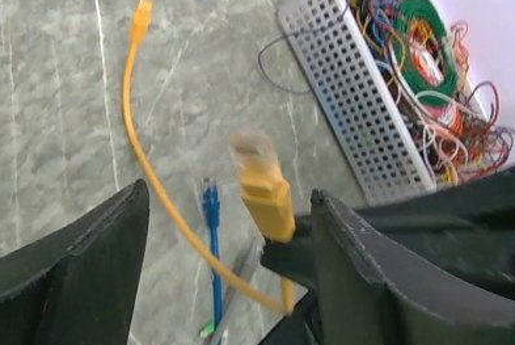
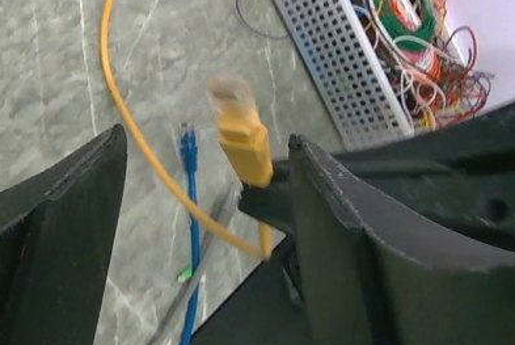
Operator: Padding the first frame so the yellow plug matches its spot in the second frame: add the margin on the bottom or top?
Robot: bottom
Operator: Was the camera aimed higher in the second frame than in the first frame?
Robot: no
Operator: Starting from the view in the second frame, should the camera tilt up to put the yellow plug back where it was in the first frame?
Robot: yes
